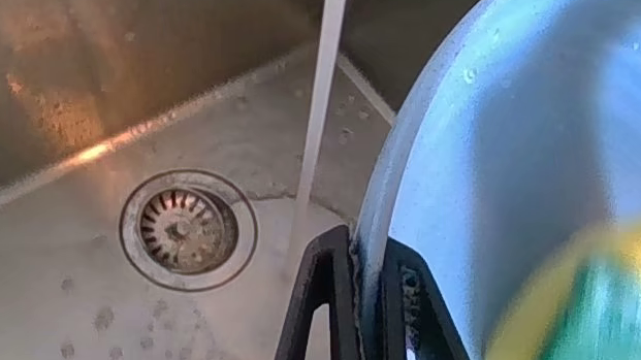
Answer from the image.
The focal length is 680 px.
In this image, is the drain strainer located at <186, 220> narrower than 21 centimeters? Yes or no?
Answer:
yes
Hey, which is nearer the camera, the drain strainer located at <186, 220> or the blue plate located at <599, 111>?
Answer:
the blue plate
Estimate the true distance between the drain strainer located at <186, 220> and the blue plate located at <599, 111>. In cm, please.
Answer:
43.9 centimeters
